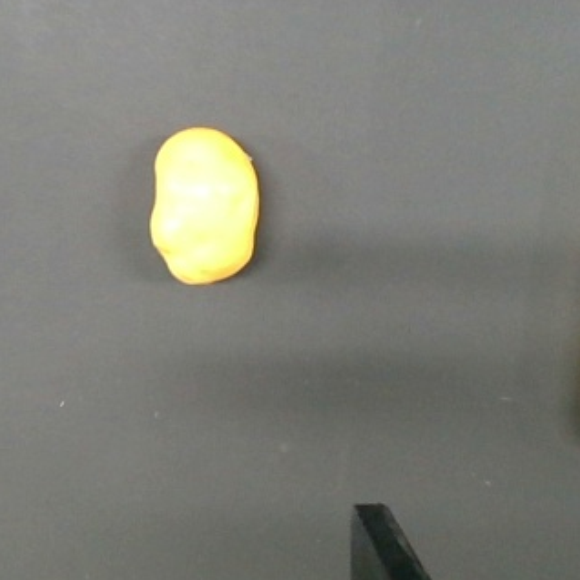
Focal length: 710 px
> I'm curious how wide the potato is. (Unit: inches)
2.5
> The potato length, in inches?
3.7
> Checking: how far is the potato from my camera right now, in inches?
16.3
